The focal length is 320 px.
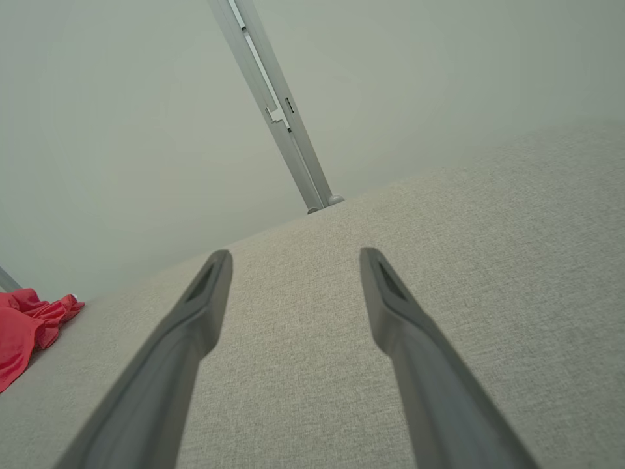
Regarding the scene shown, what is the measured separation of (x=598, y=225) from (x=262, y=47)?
24.83 inches

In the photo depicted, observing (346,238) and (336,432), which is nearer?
(336,432)

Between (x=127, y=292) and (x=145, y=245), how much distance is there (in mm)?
380

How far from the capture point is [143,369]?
0.06 metres

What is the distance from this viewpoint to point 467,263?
286 millimetres

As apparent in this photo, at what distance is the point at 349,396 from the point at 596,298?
176 millimetres

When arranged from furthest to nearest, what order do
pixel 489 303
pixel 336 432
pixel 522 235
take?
pixel 522 235 → pixel 489 303 → pixel 336 432

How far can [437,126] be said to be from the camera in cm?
73.2

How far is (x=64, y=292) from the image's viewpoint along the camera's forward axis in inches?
37.87

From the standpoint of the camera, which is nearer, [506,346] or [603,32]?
[506,346]

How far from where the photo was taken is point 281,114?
0.71m

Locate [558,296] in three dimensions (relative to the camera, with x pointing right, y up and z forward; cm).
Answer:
(16.9, -4.2, 23.2)

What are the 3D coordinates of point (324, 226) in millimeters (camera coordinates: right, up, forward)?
(16, 11, 440)

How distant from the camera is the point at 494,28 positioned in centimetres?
63.5

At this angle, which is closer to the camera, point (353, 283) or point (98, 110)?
point (353, 283)

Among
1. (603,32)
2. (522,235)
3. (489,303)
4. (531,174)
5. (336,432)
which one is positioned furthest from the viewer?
(603,32)

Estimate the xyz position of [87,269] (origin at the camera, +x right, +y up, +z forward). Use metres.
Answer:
(-0.681, -0.106, 0.915)

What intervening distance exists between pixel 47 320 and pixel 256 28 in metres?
0.67

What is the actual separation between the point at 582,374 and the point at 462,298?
0.09m

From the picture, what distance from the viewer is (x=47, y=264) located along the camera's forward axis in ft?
2.97

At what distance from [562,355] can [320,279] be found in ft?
0.66

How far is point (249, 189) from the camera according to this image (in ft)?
2.61

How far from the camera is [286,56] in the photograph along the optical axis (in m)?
0.66
